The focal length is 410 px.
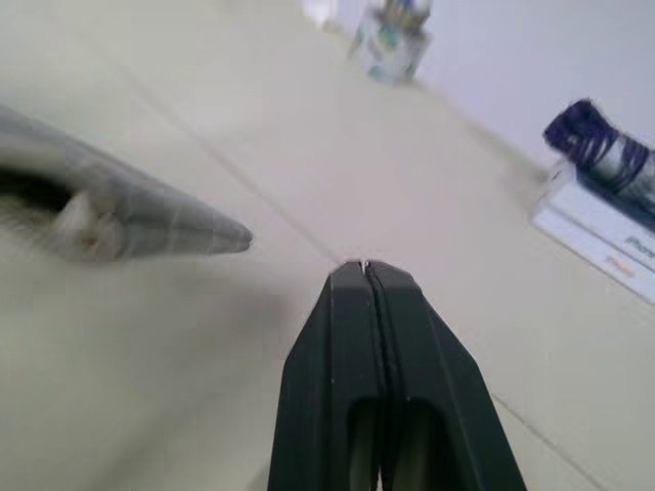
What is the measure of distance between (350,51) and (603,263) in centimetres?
41.8

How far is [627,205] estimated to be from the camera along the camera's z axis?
0.415m

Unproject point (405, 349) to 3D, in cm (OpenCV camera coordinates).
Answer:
(1.3, 1.6, 6.3)

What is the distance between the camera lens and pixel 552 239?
429mm

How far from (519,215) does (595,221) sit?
71mm

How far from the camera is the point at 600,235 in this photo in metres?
0.416

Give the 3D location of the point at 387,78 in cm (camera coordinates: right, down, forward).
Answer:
(8.9, -23.4, 56.5)

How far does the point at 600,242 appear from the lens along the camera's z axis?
41.8 cm

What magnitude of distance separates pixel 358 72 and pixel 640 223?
1.268ft

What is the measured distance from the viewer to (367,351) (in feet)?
0.206

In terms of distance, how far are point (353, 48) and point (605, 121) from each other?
324mm

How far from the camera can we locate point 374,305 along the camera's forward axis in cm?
7.2

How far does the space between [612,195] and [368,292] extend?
453 millimetres

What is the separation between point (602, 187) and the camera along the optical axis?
16.56 inches

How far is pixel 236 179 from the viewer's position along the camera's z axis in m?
0.307

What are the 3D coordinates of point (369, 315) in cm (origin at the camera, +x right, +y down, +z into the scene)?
(0.8, 1.2, 6.9)

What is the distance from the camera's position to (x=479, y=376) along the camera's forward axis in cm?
6.3
